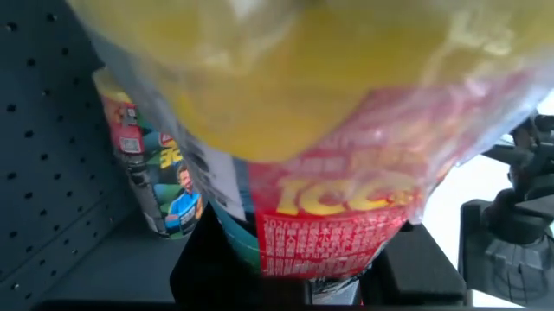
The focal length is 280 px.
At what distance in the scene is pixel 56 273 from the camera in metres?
0.28

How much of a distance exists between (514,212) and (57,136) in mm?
659

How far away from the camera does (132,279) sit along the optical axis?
311mm

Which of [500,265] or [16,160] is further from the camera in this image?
[500,265]

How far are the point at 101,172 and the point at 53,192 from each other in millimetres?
48

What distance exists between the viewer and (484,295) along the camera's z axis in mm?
462

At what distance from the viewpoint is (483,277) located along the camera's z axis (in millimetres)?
486

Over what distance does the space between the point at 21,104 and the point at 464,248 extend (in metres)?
0.66

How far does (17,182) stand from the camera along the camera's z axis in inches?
8.58

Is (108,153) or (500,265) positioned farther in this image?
(500,265)

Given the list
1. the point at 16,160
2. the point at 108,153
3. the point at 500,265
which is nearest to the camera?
the point at 16,160

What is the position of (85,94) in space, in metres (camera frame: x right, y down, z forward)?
(-0.168, -0.058, 0.247)

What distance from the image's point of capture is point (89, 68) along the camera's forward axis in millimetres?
246

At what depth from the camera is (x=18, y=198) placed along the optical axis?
0.727 feet

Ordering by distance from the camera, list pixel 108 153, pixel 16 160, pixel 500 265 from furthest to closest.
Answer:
pixel 500 265 → pixel 108 153 → pixel 16 160

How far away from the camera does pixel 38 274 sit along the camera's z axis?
260 mm

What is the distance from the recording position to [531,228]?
0.49 m

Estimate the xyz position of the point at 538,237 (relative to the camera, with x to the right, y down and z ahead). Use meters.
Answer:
(0.466, 0.137, 0.507)

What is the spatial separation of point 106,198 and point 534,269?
2.191 feet

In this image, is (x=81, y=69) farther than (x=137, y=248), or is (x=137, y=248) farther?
(x=137, y=248)

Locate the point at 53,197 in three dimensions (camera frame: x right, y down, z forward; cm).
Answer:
(-19.7, 3.2, 24.8)

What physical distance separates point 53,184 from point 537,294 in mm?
681

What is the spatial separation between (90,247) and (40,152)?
0.427 feet
